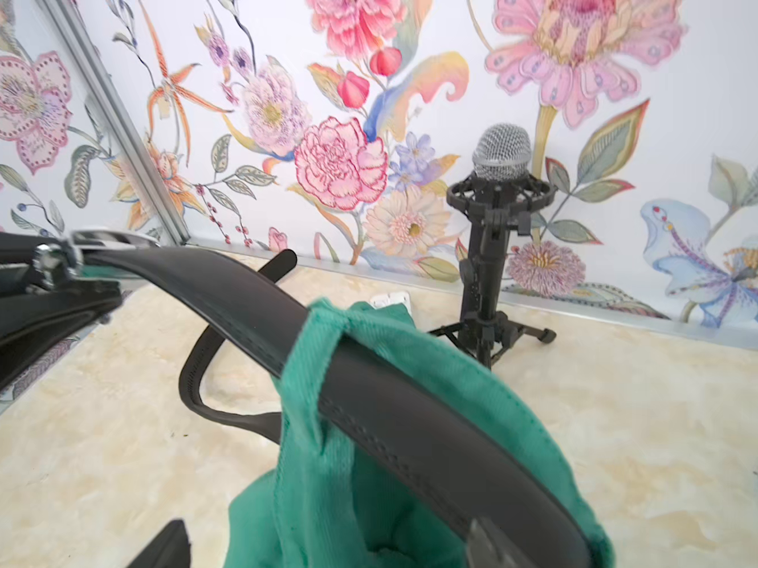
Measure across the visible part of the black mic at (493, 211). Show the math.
Real size ~ 22.7 cm
Endpoints: (493, 125), (493, 362)
Apparent size = 362 - 125 = 237 px
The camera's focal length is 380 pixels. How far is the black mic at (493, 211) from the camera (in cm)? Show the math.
Depth = focal length * real size / apparent size = 380 * 22.7 / 237 = 36.4 cm
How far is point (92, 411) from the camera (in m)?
0.55
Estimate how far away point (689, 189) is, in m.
0.37
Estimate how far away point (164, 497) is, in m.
0.43
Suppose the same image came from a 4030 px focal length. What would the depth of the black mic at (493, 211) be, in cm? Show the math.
Depth = focal length * real size / apparent size = 4030 * 22.7 / 237 = 386.0 cm
